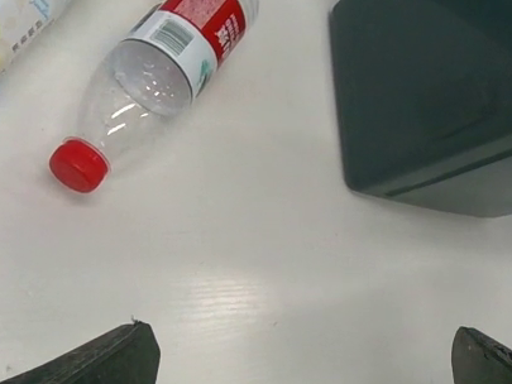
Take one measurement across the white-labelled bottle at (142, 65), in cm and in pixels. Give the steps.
Physical size ≈ 6.2 cm
Edges: (119, 43), (186, 107)
Size in the image = √((186 − 119)² + (107 − 43)²) = 93 px
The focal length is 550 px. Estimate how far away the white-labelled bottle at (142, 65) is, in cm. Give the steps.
Depth = focal length × physical size / size in the image = 550 × 6.2 / 93 = 36.7 cm
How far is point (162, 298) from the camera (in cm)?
40.0
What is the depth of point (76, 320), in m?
0.359
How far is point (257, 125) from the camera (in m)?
0.489
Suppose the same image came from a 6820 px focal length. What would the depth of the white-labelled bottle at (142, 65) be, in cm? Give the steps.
Depth = focal length × physical size / size in the image = 6820 × 6.2 / 93 = 454.7 cm
